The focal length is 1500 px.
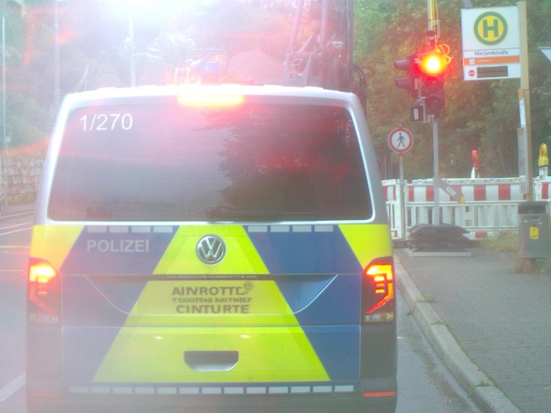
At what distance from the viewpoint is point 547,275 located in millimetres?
18637

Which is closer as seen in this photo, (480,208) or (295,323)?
(295,323)

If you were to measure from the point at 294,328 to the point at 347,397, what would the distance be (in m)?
0.41

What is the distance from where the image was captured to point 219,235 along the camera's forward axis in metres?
6.99

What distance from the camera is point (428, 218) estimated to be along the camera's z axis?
26.4 m

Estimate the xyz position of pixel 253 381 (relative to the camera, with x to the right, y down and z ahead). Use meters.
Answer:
(-0.10, 0.81, 6.98)

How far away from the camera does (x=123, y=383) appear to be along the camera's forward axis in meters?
7.01

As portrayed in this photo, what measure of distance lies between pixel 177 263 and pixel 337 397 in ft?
3.19

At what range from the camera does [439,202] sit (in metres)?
24.4

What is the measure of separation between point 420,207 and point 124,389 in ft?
57.5

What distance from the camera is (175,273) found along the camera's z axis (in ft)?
22.9

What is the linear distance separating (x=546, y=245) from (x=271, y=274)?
40.8 ft

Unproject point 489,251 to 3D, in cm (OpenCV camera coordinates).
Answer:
(333, 70, 2362)

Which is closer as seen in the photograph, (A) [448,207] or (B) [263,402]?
(B) [263,402]

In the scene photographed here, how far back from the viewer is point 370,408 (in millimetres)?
6976

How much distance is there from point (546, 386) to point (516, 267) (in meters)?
10.5

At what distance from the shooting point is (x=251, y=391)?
22.9 feet

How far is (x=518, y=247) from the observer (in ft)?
75.4

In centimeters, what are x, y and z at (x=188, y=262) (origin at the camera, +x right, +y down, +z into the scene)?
(-41, 26, 701)

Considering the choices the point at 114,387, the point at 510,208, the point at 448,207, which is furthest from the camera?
the point at 510,208

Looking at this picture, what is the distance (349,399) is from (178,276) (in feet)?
3.23

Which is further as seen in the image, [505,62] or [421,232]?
[421,232]

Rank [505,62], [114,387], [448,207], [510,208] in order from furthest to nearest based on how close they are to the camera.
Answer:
[510,208]
[448,207]
[505,62]
[114,387]
